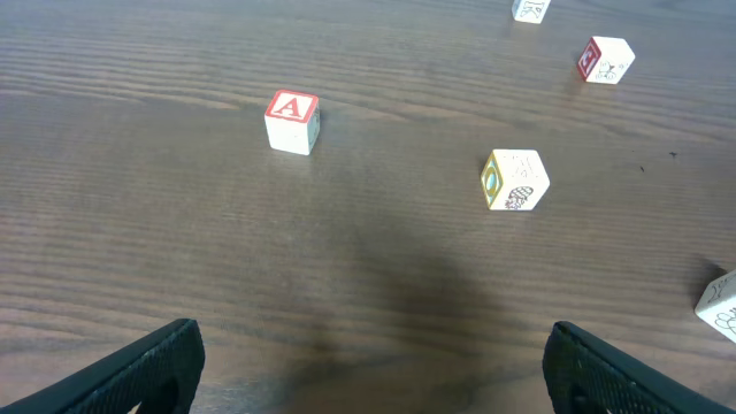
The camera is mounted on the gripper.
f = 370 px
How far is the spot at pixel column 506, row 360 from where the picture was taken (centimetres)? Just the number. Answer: 19.6
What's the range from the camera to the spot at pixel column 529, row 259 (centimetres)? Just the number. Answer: 23.3
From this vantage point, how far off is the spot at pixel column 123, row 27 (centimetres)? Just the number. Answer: 35.2
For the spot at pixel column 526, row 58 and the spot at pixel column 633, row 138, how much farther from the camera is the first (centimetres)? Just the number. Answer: 5.8
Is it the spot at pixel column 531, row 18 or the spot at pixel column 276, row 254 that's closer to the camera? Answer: spot at pixel column 276, row 254
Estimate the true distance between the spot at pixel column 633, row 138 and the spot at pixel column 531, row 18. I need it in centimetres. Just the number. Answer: 18.5
